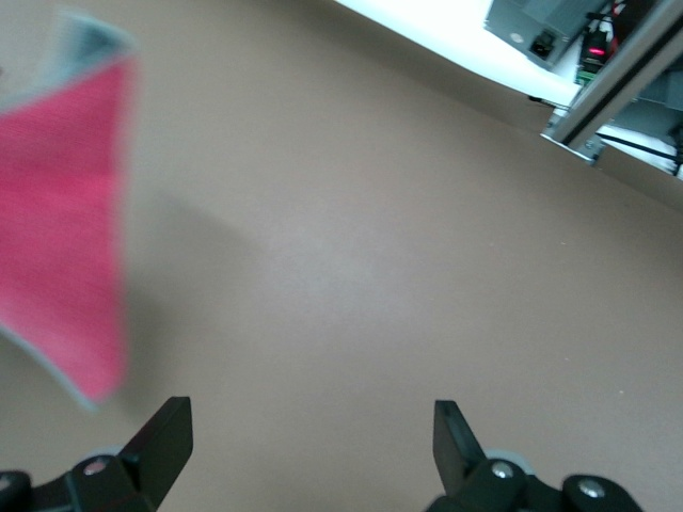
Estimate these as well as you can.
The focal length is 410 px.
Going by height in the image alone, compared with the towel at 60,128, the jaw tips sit lower.
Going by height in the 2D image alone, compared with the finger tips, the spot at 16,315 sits higher.
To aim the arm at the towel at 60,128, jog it 198 mm left and 138 mm up.
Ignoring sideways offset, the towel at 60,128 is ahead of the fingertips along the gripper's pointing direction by 157 mm.
